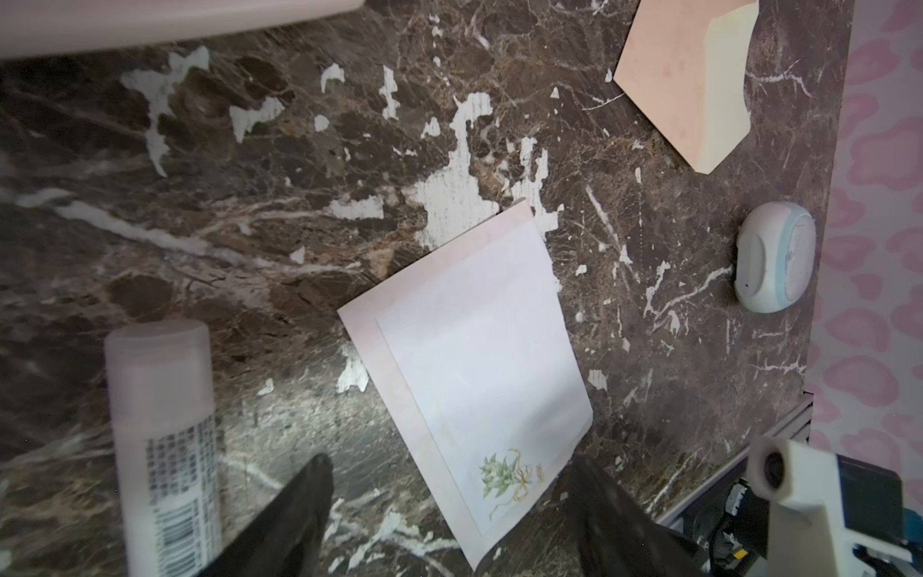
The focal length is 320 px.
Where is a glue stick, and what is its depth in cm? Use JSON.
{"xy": [160, 440], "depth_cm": 9.8}
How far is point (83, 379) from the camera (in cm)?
10.6
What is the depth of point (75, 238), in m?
0.10
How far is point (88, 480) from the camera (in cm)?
10.9
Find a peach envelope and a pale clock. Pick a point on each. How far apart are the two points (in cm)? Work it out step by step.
Peach envelope: at (673, 80), depth ≈ 23.9 cm
Pale clock: at (775, 256), depth ≈ 30.1 cm
Offset in the image plane ≈ 18.0 cm
Depth offset = 30.1 - 23.9 = 6.2 cm
Total distance = sqrt(offset in the image plane^2 + depth offset^2) = sqrt(18.0^2 + 6.2^2) = 19.0 cm
